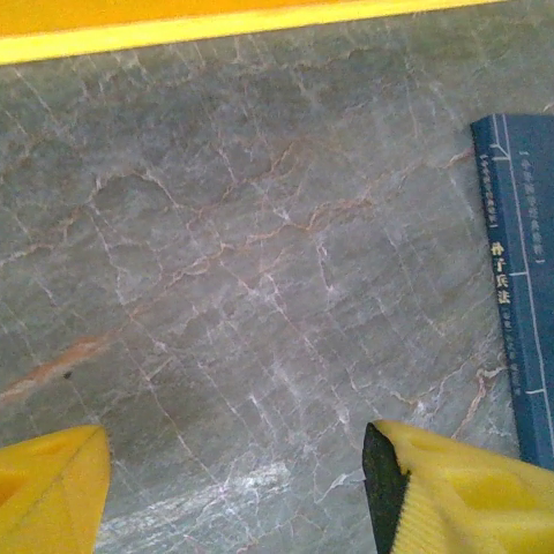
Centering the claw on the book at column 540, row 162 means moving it 5.3 inches right and 1.2 inches up.
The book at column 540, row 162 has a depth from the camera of 7.8 inches.
